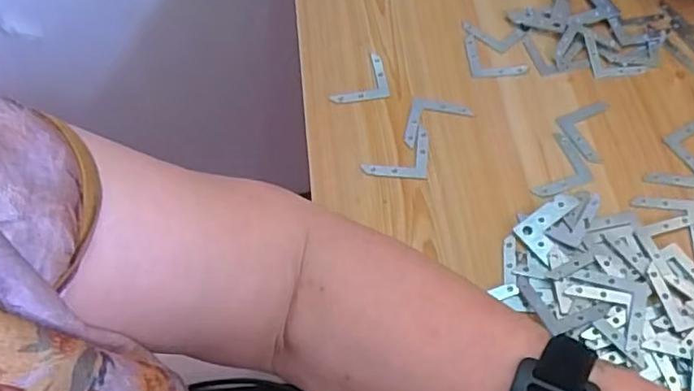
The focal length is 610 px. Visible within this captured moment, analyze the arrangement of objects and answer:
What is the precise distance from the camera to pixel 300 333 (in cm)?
28.3

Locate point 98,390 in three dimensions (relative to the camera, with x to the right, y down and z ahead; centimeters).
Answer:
(-7.6, 6.1, 19.8)

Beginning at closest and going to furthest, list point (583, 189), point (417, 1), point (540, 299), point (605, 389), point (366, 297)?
point (605, 389), point (366, 297), point (540, 299), point (583, 189), point (417, 1)

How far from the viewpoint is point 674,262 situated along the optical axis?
1.117 ft

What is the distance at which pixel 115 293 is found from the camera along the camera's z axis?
22.8 centimetres

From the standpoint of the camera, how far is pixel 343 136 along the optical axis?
1.367ft

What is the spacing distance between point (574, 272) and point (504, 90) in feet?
0.506

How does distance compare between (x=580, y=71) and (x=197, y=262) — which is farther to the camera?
(x=580, y=71)

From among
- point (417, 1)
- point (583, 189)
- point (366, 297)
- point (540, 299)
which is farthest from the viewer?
point (417, 1)

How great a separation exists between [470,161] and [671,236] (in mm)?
135

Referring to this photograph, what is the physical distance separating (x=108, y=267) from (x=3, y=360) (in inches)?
2.09

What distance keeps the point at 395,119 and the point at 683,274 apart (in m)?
0.211

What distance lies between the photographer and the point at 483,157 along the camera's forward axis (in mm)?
396

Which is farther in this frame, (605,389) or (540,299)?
(540,299)

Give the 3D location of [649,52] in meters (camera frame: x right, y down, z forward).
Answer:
(0.234, -0.111, 0.447)

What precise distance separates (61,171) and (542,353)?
197mm

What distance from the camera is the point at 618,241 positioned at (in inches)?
13.93

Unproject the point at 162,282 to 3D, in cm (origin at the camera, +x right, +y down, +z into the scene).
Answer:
(-6.8, 3.3, 23.7)

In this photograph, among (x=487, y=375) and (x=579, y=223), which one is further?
(x=579, y=223)

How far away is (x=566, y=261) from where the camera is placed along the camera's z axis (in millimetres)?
344

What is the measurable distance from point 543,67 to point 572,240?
0.511 ft

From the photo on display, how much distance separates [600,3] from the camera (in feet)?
1.597

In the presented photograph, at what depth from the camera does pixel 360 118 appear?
0.424 meters
